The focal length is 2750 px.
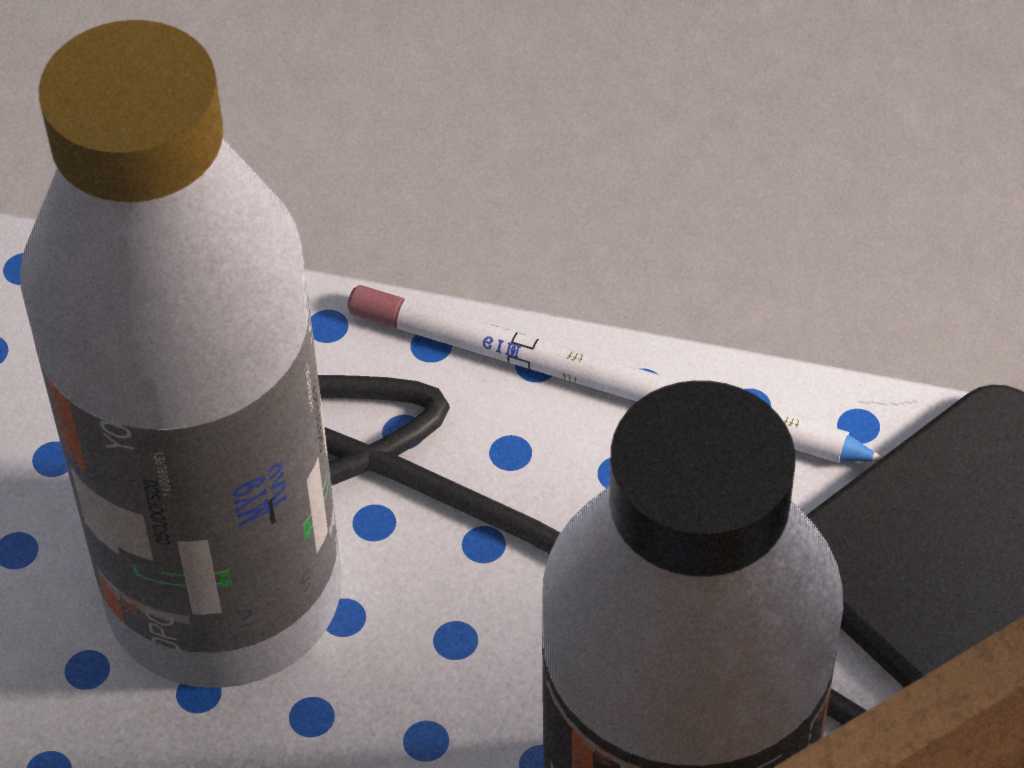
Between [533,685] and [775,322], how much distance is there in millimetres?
1050

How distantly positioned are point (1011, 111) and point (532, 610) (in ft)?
3.862

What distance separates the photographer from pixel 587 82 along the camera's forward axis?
5.664 feet

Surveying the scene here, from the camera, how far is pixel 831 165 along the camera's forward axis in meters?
1.684

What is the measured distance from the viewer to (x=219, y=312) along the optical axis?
0.487m

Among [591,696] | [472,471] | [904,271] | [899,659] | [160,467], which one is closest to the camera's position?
[591,696]

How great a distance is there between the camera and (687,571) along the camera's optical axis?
44.6cm

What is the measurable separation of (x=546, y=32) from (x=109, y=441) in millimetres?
1267

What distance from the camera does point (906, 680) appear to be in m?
0.575

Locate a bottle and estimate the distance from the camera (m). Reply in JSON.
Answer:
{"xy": [690, 596], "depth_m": 0.452}

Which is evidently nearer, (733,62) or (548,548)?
(548,548)

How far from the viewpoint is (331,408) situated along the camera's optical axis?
62.3 cm

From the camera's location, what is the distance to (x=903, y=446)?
605 mm

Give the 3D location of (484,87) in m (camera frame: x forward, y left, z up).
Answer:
(1.725, 0.017, 0.186)

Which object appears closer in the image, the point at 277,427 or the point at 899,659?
the point at 277,427

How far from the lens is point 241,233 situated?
486 mm

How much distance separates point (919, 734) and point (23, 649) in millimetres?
304

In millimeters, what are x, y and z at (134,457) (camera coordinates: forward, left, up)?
(512, 70, -14)
